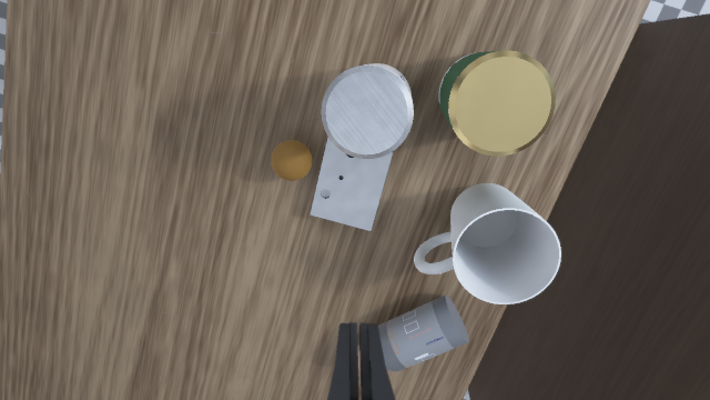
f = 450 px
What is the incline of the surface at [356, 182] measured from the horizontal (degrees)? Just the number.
0
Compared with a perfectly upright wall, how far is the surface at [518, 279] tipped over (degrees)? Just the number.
4
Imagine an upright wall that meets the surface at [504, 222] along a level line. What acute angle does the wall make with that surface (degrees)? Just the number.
90
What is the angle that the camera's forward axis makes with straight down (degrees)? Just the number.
18
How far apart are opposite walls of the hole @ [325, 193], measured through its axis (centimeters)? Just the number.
1.0
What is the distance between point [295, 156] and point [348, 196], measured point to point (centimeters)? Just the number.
6.8
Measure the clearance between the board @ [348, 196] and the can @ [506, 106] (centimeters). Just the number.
5.8
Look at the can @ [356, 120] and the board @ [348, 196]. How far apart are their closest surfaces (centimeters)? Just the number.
1.0
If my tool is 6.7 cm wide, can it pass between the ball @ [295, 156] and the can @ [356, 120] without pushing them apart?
No.
